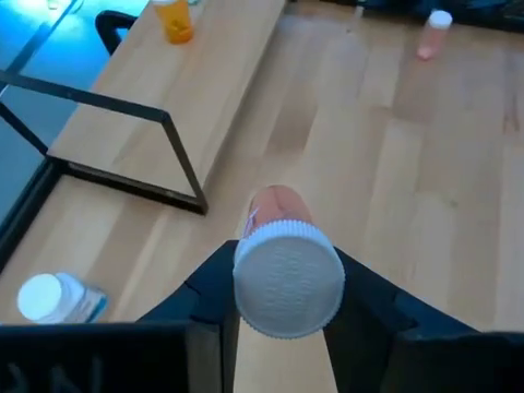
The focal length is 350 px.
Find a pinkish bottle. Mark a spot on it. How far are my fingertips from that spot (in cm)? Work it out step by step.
Where the fingertips would meet: pixel (284, 261), depth ≈ 11.0 cm
Pinkish bottle: pixel (280, 271), depth ≈ 8.0 cm
Ahead = object depth - fingertip depth = 8.0 - 11.0 = -3.0 cm
Right of the fingertips ≈ -0.4 cm
Down from the fingertips ≈ -0.3 cm
Straight-line distance = sqrt(ahead^2 + right^2 + down^2) = sqrt((-3.0)^2 + (-0.4)^2 + (-0.3)^2) = 3.0 cm
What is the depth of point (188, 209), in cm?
41.9
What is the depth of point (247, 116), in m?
0.478
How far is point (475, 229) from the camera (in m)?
0.392
